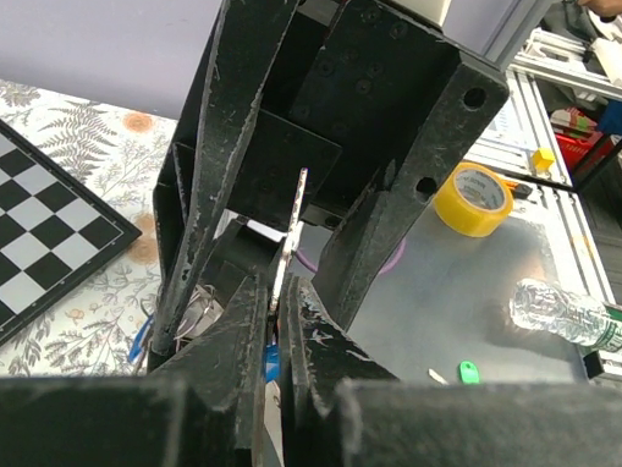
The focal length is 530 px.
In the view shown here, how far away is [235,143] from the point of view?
163 millimetres

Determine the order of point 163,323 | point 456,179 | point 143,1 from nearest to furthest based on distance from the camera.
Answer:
point 163,323 → point 143,1 → point 456,179

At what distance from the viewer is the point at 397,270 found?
0.701 m

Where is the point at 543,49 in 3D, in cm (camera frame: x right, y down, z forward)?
(51.1, -40.6, 116.6)

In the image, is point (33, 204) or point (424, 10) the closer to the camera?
point (424, 10)

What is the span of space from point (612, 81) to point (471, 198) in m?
0.619

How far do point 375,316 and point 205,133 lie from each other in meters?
0.517

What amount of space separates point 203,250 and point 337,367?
8.5 cm

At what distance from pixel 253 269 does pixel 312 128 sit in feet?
0.956

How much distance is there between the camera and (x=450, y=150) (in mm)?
176

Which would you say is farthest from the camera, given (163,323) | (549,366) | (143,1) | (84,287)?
(549,366)

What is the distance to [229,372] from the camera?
79 mm

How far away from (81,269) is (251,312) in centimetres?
50.3

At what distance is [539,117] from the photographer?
1.023 m

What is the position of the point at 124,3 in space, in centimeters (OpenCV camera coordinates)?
(-23.4, -28.8, 63.8)

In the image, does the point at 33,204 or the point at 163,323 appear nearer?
the point at 163,323

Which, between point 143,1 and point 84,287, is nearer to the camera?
point 84,287

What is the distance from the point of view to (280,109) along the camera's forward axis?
194mm

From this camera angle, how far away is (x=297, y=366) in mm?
83

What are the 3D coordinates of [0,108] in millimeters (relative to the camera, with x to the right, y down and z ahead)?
(-412, -166, 672)

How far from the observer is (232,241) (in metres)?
0.470

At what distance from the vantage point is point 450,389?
0.111ft

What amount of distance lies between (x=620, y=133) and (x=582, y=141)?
81.7 cm
